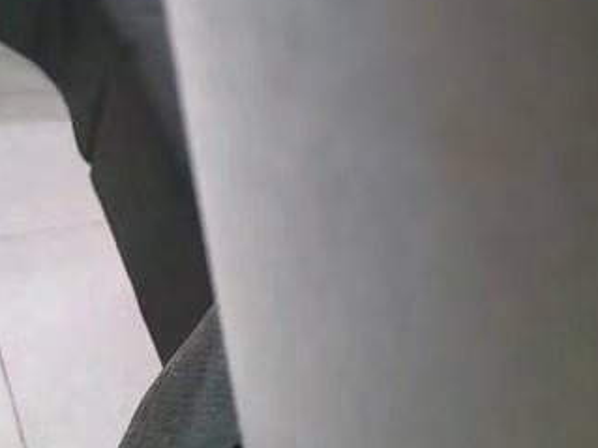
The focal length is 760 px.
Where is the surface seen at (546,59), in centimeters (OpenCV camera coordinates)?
(1.4, -0.9, 4.1)

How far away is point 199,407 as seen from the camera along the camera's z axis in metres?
0.071

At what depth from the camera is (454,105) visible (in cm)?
4.4

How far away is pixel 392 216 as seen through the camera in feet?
0.162

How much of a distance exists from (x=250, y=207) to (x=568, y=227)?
0.94 inches

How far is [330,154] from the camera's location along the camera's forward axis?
0.050 metres

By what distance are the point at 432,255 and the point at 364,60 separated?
0.044 feet

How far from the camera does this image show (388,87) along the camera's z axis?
0.150 feet

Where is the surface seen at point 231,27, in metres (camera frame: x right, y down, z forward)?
(-0.005, -0.014, 0.053)

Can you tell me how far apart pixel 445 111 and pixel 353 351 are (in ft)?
0.065

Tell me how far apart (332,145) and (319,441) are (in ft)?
0.082

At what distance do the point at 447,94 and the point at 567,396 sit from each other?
0.073 feet

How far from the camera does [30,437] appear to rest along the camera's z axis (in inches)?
38.98

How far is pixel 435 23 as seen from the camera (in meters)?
0.043

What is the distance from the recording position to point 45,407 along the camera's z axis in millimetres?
1019

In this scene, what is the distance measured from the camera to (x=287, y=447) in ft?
0.213

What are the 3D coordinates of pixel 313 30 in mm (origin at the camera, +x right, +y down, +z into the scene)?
(1, -12, 47)
